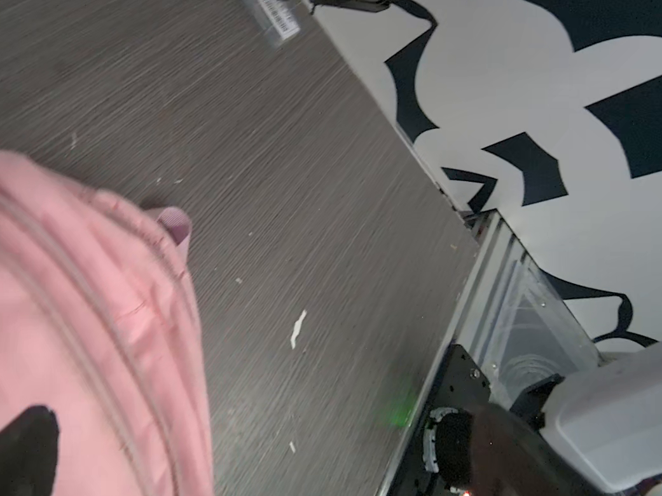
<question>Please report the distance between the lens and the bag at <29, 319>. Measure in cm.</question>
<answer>The bag at <29, 319> appears at a camera distance of 18.9 centimeters.</answer>
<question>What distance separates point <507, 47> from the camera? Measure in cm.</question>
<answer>The range from the camera to point <507, 47> is 50.1 centimeters.</answer>
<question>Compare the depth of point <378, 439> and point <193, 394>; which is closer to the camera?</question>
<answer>Between point <378, 439> and point <193, 394>, the lens is nearest to point <193, 394>.</answer>
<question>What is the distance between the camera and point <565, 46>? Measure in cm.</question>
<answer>The estimated depth of point <565, 46> from the camera is 47.5 centimeters.</answer>
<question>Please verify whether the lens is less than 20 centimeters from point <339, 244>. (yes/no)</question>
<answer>No.</answer>
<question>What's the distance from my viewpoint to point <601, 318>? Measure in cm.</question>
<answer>Seen from the camera, point <601, 318> lies at a depth of 70.1 centimeters.</answer>
